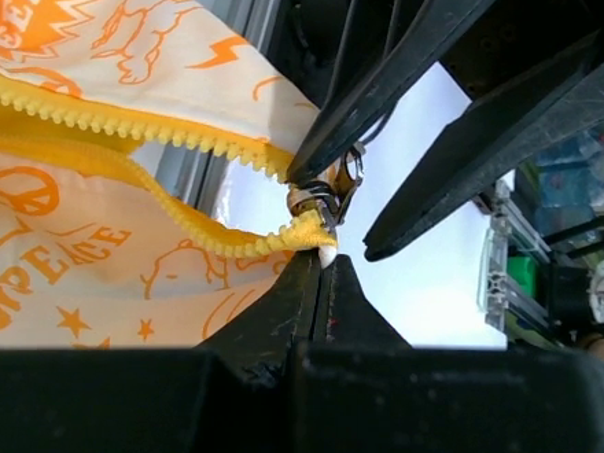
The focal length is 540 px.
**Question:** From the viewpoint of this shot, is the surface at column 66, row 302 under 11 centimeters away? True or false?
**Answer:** False

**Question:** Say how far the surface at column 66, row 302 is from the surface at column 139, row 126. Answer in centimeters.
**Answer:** 9.3

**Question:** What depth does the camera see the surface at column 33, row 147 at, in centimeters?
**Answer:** 21.8

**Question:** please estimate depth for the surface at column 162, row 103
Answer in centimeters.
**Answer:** 15.4

